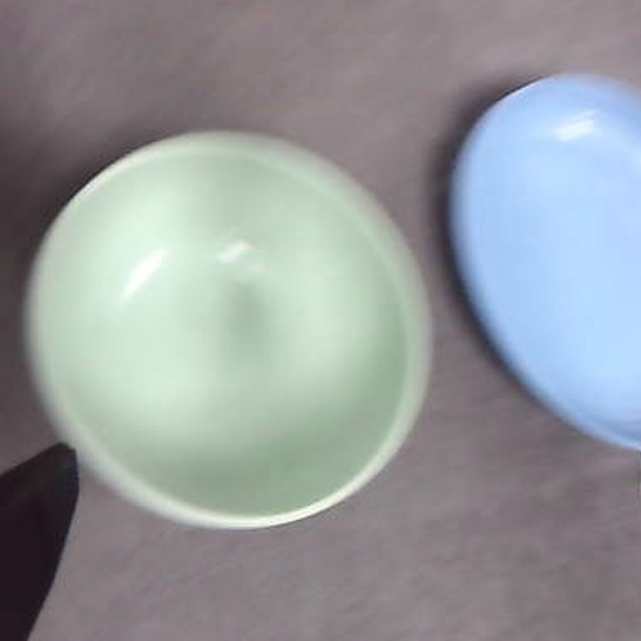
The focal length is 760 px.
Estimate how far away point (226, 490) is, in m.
0.266
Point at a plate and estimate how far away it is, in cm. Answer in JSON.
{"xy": [613, 257], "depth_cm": 41.8}
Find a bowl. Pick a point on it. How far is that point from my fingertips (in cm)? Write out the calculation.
Where the fingertips would meet: at (369, 461), depth ≈ 12.3 cm
Bowl: at (230, 329), depth ≈ 31.9 cm
Forward = object depth − fingertip depth = 31.9 − 12.3 = 19.6 cm
Right of the fingertips ≈ -5.7 cm
Down from the fingertips ≈ -0.8 cm
Distance = √(forward² + right² + down²) = √(19.6² + (-5.7)² + (-0.8)²) = 20.4 cm
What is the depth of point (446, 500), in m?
0.337
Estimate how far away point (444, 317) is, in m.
0.364
